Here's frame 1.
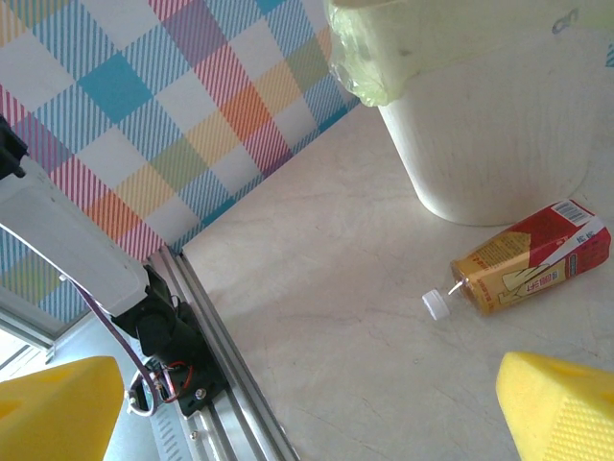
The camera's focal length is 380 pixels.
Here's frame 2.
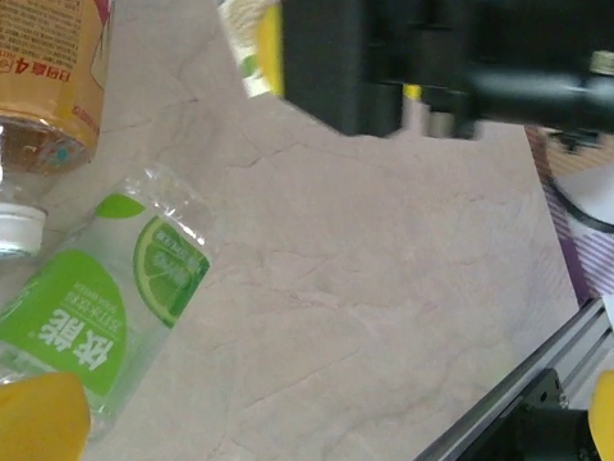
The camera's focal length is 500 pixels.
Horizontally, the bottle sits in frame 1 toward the right.
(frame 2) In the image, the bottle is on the left.
